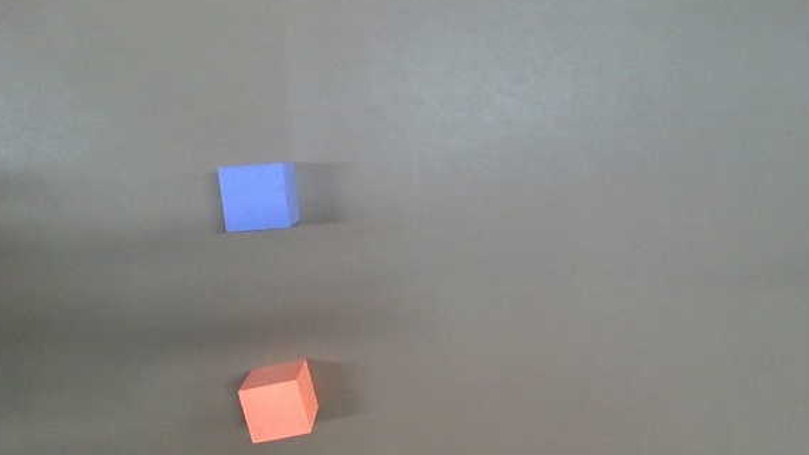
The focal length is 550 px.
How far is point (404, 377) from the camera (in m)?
0.618
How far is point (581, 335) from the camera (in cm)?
61.5
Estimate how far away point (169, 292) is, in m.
0.584
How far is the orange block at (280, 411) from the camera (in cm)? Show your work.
Actual size ≈ 7.7 cm
Opposite edges: (271, 366), (285, 436)
Size in pixels = √((285 − 271)² + (436 − 366)²) = 71 px
Distance = focal length × actual size ÷ size in pixels = 550 × 7.7 ÷ 71 = 59.6 cm
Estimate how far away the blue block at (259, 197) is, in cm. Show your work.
Actual size ≈ 5.8 cm
Opposite edges: (256, 164), (262, 228)
Size in pixels = √((262 − 256)² + (228 − 164)²) = 64 px
Distance = focal length × actual size ÷ size in pixels = 550 × 5.8 ÷ 64 = 49.8 cm
